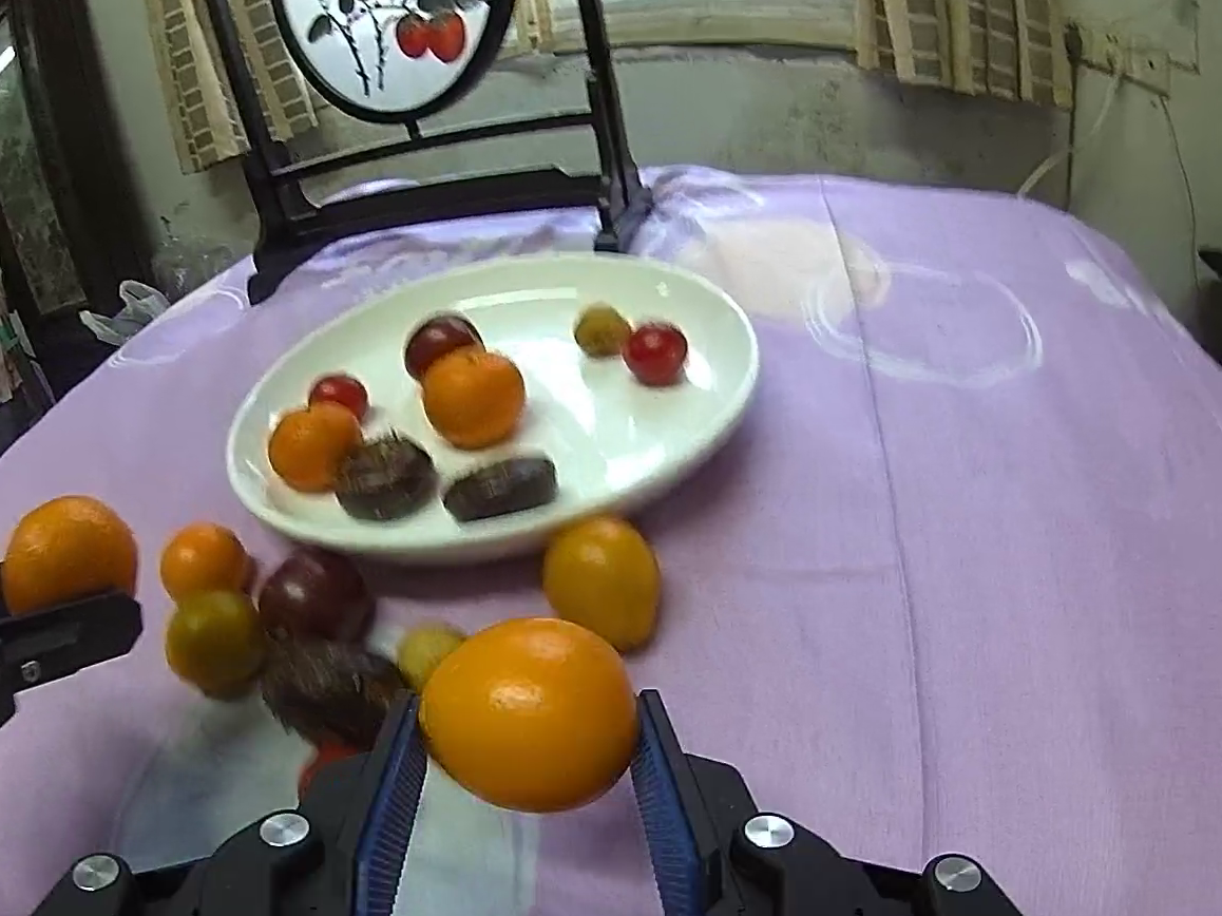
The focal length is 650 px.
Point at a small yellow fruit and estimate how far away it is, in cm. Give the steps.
Position in the image: (598, 565)
Edges: (549, 544), (657, 605)
Size in the image = sqrt((657 - 549)**2 + (605 - 544)**2) = 124 px
Real size ~ 3.9 cm
Distance from the camera = focal length * real size / size in the image = 650 * 3.9 / 124 = 20.4 cm
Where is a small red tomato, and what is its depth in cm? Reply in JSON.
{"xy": [657, 350], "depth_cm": 28.8}
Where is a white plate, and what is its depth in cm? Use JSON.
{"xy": [622, 441], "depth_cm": 27.7}
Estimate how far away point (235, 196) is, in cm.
125.9
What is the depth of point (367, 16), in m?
0.402
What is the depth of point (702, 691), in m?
0.193
